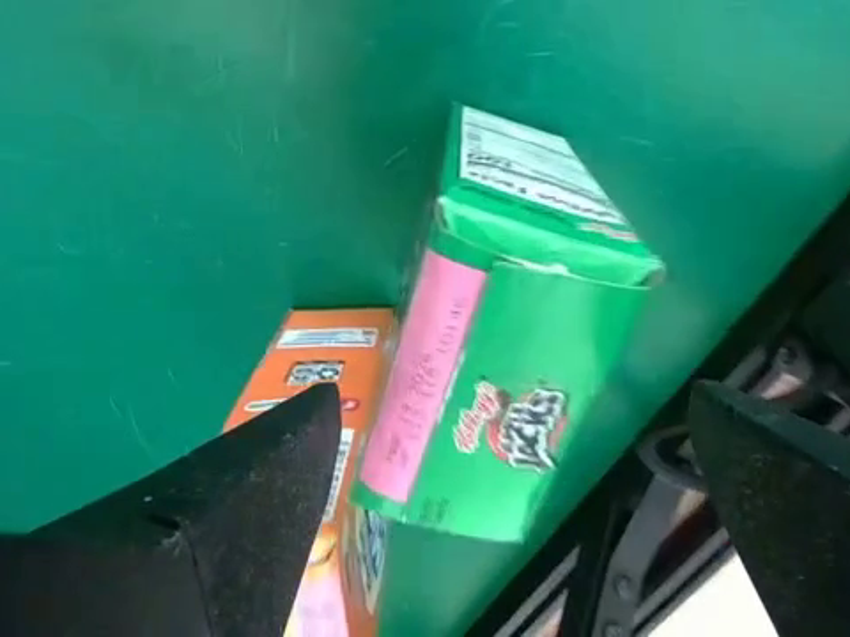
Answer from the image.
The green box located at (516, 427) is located 0.4 cm from the end effector's fingertips.
